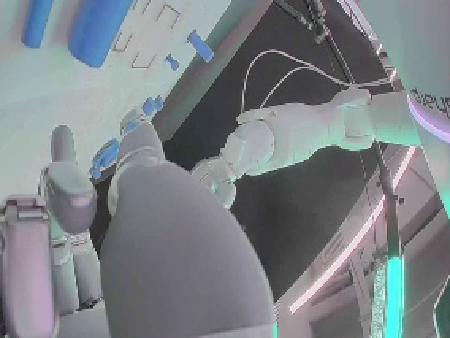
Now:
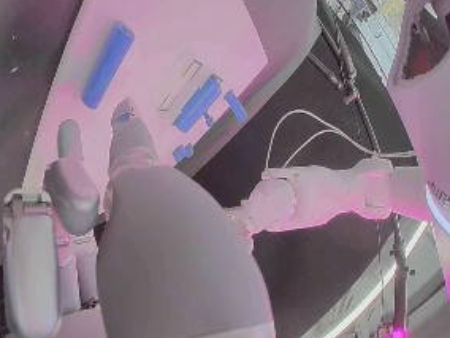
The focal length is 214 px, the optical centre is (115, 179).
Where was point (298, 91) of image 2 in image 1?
[268, 34]
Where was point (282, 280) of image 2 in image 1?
[270, 223]
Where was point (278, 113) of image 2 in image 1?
[248, 55]
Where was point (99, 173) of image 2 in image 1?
hidden
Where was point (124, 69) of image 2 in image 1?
[66, 4]
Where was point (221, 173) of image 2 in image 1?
[194, 122]
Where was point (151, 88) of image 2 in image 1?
hidden
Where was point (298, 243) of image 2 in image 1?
[282, 184]
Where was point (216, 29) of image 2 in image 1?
out of view
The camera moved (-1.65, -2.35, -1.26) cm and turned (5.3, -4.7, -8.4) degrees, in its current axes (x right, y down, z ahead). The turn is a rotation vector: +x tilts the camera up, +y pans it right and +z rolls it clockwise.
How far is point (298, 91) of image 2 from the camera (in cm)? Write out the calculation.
Same point in image 1: (268, 34)
Lens distortion: too large to triangulate
Estimated depth: about 56.6 cm
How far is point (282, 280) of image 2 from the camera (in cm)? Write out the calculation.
Same point in image 1: (270, 223)
Lens distortion: too large to triangulate
Estimated depth: about 77.3 cm
